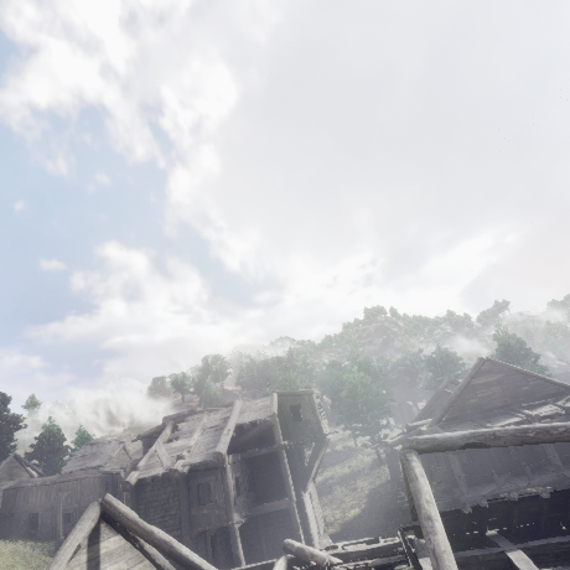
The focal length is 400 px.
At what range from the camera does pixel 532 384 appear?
2310 cm

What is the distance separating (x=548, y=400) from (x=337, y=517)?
16109 millimetres

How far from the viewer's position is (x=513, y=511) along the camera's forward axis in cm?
1198

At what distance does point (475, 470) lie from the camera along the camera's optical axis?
71.1 feet

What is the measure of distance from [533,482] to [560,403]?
16.5 feet

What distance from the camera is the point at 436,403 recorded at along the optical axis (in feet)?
119

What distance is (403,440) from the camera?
26932 millimetres

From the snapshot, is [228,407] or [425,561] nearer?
[425,561]

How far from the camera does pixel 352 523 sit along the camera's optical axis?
25965 millimetres

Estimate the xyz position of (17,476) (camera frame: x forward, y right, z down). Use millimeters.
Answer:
(49407, -33137, 23950)

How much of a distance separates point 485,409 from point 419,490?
1636cm

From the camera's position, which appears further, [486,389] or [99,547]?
[486,389]

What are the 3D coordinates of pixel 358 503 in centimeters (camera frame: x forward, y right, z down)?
(3032, 553, 1660)

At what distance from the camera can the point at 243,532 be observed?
23.0m

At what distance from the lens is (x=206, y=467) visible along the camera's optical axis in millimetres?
20108

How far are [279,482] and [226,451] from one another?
17.3 feet

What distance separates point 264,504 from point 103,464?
30274 millimetres

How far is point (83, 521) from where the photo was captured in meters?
11.2

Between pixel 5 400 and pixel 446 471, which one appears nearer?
pixel 446 471

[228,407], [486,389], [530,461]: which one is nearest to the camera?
[530,461]

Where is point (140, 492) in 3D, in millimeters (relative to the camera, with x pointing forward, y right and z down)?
(20231, -7312, 10581)

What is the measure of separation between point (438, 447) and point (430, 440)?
0.78 feet

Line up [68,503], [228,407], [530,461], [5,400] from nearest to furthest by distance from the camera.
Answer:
[530,461], [228,407], [68,503], [5,400]
